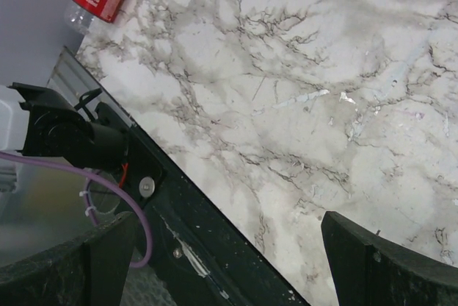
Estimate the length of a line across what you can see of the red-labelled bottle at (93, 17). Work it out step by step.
Real size ≈ 7.7 cm
Edges: (64, 17), (116, 17)
Apparent size = 116 − 64 = 52 px
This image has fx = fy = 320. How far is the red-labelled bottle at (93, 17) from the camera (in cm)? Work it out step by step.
Depth = focal length × real size / apparent size = 320 × 7.7 / 52 = 47.4 cm
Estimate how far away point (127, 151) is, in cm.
45.2
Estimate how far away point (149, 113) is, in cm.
45.4
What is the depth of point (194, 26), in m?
0.42
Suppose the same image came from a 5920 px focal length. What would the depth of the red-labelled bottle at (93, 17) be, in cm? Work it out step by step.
Depth = focal length × real size / apparent size = 5920 × 7.7 / 52 = 876.6 cm
